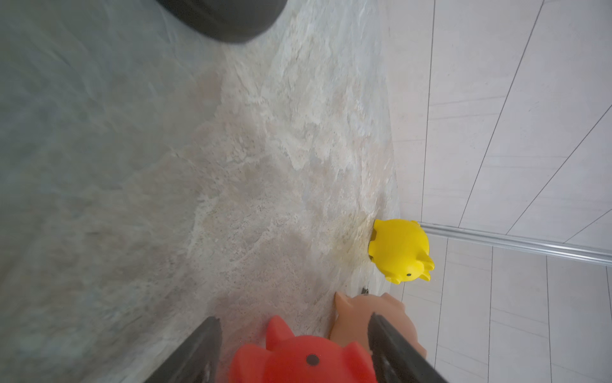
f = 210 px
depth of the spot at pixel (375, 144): 371 mm
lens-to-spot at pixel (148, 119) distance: 82 mm
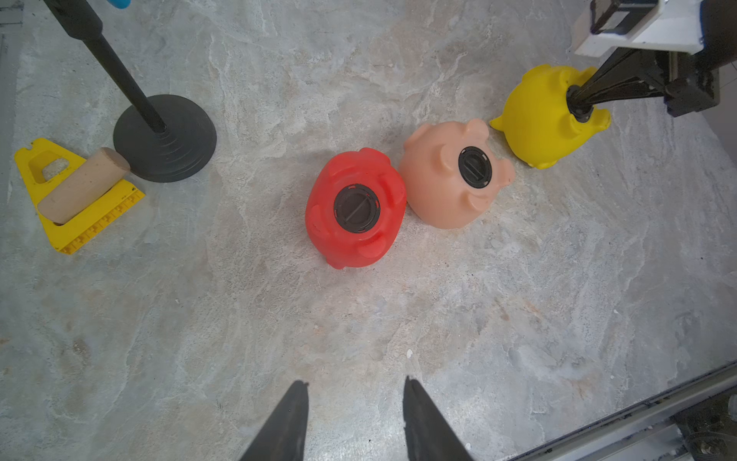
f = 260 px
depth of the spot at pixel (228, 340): 276 mm
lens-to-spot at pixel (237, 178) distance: 325 mm
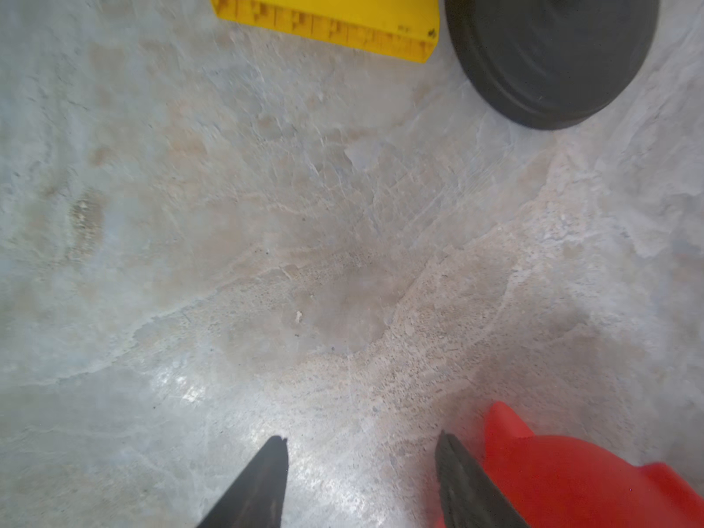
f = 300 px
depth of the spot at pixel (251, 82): 132 mm
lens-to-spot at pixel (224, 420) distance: 135 mm
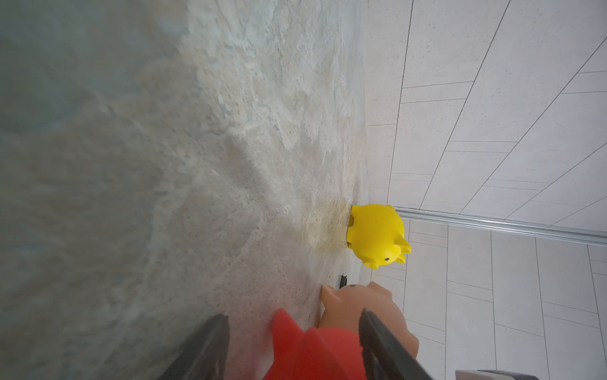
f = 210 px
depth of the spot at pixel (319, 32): 164 mm
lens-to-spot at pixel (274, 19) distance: 107 mm
